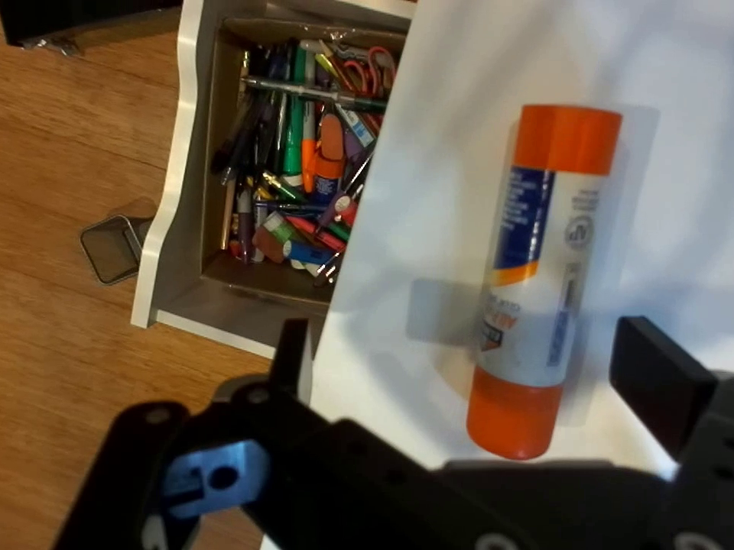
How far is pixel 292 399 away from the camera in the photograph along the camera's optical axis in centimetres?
11.5

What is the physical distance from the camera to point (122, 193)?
40.30 inches

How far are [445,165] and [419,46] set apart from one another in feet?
0.13

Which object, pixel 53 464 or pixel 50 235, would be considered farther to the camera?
pixel 53 464

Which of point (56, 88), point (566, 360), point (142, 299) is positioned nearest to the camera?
point (566, 360)

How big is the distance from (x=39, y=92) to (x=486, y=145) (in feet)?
3.51

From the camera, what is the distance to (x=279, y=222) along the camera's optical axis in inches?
21.68

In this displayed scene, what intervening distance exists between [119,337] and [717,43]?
1110 millimetres

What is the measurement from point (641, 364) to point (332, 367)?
111 mm

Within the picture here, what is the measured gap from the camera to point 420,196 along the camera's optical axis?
19.7cm

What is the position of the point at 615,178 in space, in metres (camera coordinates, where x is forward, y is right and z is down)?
(0.186, 0.082, -0.032)

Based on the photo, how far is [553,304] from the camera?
6.63 inches

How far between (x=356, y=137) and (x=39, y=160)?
0.78m

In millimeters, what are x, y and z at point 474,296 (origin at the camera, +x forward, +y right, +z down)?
(202, 38, 8)

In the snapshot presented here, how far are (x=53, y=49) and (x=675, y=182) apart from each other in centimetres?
108.9

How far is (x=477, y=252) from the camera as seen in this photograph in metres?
0.20

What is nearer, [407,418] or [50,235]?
[407,418]

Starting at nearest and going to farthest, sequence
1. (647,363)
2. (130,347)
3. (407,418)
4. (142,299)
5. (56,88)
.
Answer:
1. (647,363)
2. (407,418)
3. (142,299)
4. (56,88)
5. (130,347)

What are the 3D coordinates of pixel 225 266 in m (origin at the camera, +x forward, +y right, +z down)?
(0.554, -0.141, -0.008)

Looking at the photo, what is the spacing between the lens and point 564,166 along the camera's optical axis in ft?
0.52

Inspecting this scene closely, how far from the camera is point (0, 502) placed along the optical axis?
1.24m

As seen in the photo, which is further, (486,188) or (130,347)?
(130,347)

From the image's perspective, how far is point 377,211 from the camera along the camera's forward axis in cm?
19.9
